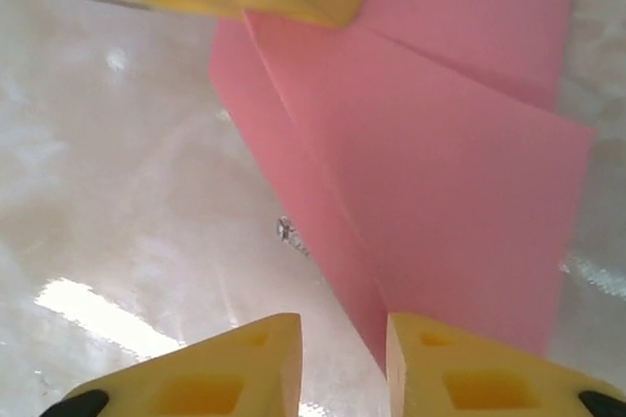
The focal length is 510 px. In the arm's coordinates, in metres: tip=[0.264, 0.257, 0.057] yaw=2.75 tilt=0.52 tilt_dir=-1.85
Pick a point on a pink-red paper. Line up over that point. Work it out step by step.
Pink-red paper: at (404, 137)
Spot straight below the gripper: (356, 281)
Offset right in the picture ≈ 0.014 m
Offset up in the picture ≈ 0.040 m
Picture right, in the arm's axes = (cos(yaw), sin(yaw)) = (cos(2.75), sin(2.75)) = (-0.924, 0.382)
Picture up, in the arm's axes = (-sin(yaw), cos(yaw)) = (-0.382, -0.924)
Move = offset right × picture right + offset up × picture up = 0.014 × (-0.924, 0.382) + 0.040 × (-0.382, -0.924) = (-0.028, -0.032) m
New position = tip + move = (0.264, 0.257) + (-0.028, -0.032) = (0.236, 0.225) m
Length of the move = √((-0.028)² + (-0.032)²) = 0.043 m
Lined up before moving (within 0.02 m)? 0.043 ≥ 0.02, so no
